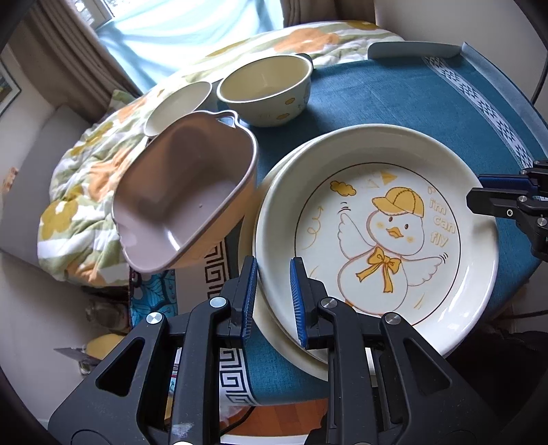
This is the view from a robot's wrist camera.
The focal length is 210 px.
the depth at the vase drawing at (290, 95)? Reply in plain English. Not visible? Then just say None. None
Estimate depth: the spot at (355, 75). Reply in plain English. In camera coordinates, the spot at (355, 75) has a depth of 10.1 inches.
please estimate depth for the duck drawing at (383, 219)
Reply in plain English. Not visible? Then just say None. The scene depth at the duck drawing at (383, 219) is 5.4 inches.
